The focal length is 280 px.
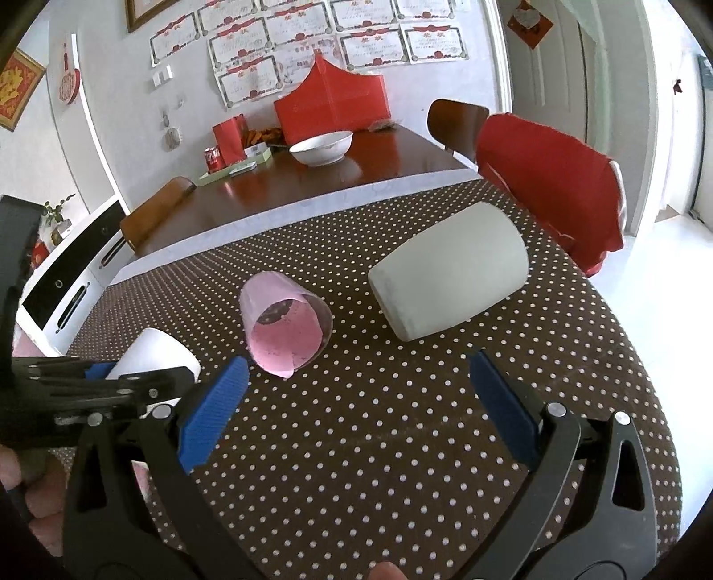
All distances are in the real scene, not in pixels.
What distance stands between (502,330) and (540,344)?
3.4 cm

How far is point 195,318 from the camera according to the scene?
0.291 metres

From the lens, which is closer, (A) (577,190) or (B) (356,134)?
(A) (577,190)

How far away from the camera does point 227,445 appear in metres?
0.166

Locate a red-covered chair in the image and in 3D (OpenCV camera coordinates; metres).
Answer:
[553,192], at (0.339, -0.143, 0.373)

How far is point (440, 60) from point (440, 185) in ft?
3.218

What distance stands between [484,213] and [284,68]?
1.168 m

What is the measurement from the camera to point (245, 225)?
458mm

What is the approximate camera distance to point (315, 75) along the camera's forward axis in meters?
0.774

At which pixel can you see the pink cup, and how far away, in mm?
[285, 326], 237 mm

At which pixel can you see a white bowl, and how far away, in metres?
(321, 147), 0.599 metres

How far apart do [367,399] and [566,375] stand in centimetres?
15.0

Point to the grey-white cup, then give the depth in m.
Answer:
(450, 286), 0.170 m

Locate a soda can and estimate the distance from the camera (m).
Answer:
(214, 159), 0.939 m

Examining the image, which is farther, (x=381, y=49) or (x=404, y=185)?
(x=381, y=49)

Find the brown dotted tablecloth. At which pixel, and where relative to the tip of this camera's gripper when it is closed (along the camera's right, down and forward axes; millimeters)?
(401, 446), offset (27, 72, 19)

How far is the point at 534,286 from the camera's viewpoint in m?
0.216

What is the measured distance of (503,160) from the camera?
0.510 meters

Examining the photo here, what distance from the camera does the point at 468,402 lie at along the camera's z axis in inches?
6.30

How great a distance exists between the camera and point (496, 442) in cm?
13.3

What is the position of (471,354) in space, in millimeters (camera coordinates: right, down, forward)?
(84, 59, 186)

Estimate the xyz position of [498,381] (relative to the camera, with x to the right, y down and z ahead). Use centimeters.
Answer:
(4.9, 3.7, 8.2)

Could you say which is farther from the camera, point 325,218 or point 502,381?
point 325,218
